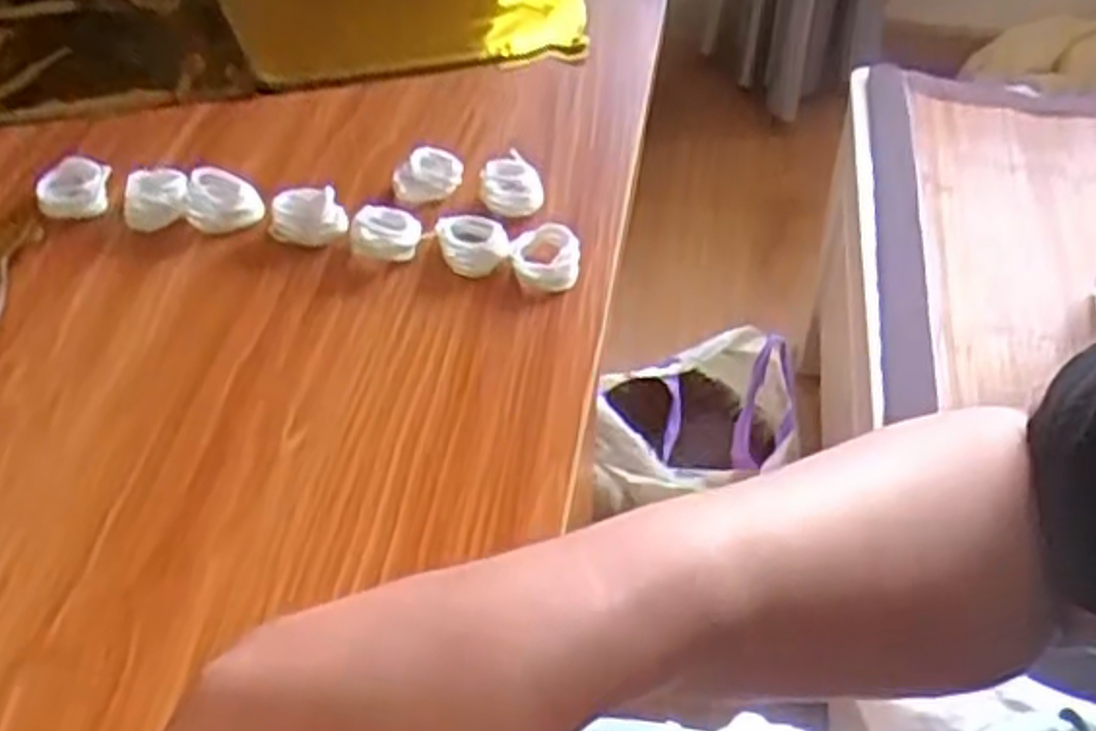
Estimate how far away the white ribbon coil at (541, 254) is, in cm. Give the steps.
Edge pixels: (545, 223), (545, 294)
Real size ≈ 3.0 cm
Apparent size = 294 - 223 = 71 px
Focal length ≈ 1090 px
Distance = focal length × real size / apparent size = 1090 × 3.0 / 71 = 46.1 cm
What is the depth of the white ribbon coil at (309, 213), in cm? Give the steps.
Edge pixels: (269, 217), (348, 217)
Real size ≈ 3.3 cm
Apparent size = 348 - 269 = 79 px
Distance = focal length × real size / apparent size = 1090 × 3.3 / 79 = 45.5 cm
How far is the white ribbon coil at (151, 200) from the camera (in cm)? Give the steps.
Edge pixels: (155, 167), (155, 232)
Real size ≈ 2.7 cm
Apparent size = 232 - 167 = 65 px
Distance = focal length × real size / apparent size = 1090 × 2.7 / 65 = 45.3 cm
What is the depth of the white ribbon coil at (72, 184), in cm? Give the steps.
Edge pixels: (35, 188), (109, 188)
Real size ≈ 3.1 cm
Apparent size = 109 - 35 = 74 px
Distance = focal length × real size / apparent size = 1090 × 3.1 / 74 = 45.7 cm
